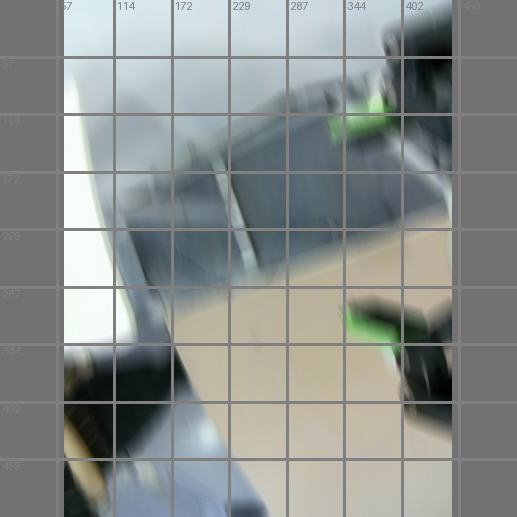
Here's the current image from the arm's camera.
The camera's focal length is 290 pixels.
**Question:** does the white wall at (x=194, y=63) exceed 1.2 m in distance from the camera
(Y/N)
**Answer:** N

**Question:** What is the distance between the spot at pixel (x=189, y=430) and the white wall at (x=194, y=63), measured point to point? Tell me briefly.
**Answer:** I get 1.97 m.

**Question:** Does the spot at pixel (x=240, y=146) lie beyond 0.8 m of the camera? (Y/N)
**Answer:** Y

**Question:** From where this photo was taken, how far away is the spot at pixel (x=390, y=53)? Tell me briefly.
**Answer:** That's 0.07 m.

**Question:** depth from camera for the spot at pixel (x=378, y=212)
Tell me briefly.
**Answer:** Looks like 1.12 m.

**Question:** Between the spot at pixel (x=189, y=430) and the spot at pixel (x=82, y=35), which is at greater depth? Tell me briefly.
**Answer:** The spot at pixel (x=189, y=430) is the more distant one.

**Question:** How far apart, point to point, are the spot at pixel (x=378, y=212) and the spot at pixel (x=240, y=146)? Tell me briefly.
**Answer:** It comes to 0.68 m.

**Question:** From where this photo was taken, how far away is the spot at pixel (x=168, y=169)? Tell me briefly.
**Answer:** That's 1.38 m.

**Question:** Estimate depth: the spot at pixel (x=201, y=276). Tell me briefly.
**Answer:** Depth: 1.44 m.

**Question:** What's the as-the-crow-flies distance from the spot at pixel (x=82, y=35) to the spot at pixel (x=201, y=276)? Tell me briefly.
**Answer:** That's roughly 1.18 m.

